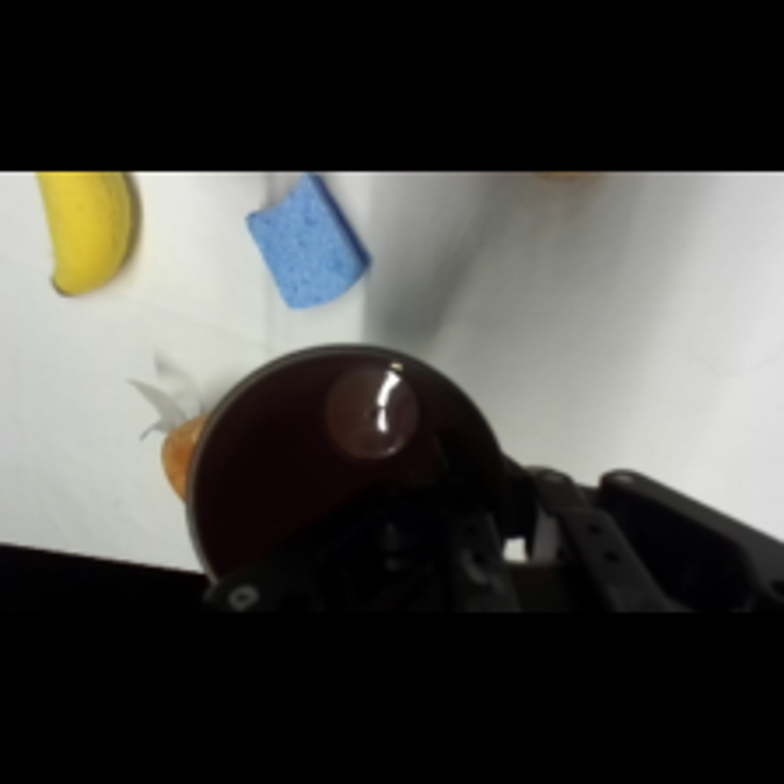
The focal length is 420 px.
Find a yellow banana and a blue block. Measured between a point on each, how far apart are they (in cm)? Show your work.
Yellow banana: pixel (89, 215), depth ≈ 28.8 cm
Blue block: pixel (313, 257), depth ≈ 27.8 cm
Gap in the image plane ≈ 15.7 cm
Depth gap = 28.8 - 27.8 = 1.0 cm
Total distance = √(gap in the image plane² + depth gap²) = √(15.7² + 1.0²) = 15.7 cm
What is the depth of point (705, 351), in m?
0.31
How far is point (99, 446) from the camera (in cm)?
41.4
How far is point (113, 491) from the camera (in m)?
0.43
